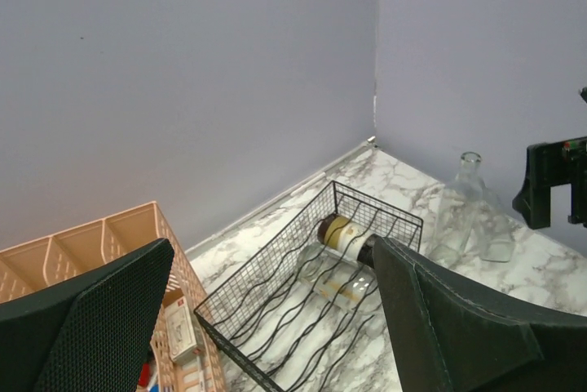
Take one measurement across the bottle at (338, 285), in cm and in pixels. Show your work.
Real span: about 9.0 cm
Edges: (331, 302), (351, 260)
Apparent span = sqrt((351 - 331)^2 + (302 - 260)^2) = 47 px
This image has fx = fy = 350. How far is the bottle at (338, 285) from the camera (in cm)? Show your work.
Distance = focal length * real span / apparent span = 350 * 9.0 / 47 = 67.0 cm
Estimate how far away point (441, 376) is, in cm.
8.8
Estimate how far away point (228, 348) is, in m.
0.572
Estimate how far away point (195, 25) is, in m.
0.601
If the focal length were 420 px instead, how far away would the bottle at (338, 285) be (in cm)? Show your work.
Distance = focal length * real span / apparent span = 420 * 9.0 / 47 = 80.4 cm
